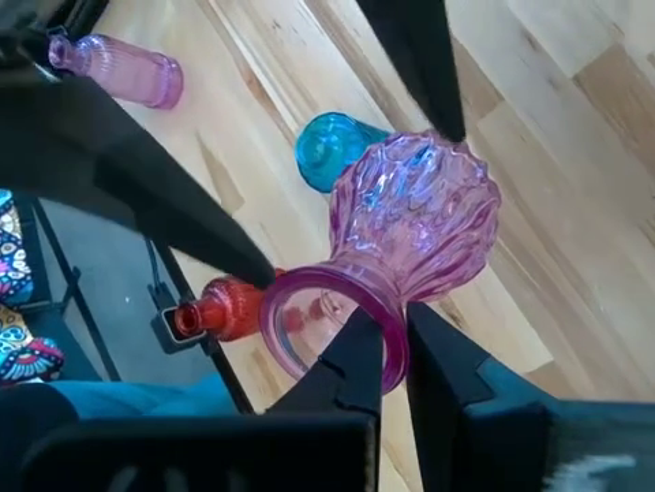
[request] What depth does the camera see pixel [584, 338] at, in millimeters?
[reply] 332 mm.
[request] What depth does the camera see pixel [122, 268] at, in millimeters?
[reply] 1941 mm.
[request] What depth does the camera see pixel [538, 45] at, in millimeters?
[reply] 336 mm.
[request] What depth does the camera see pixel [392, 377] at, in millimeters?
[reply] 93 mm.
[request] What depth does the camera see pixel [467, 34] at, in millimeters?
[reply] 363 mm.
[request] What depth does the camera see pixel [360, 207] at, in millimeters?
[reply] 132 mm.
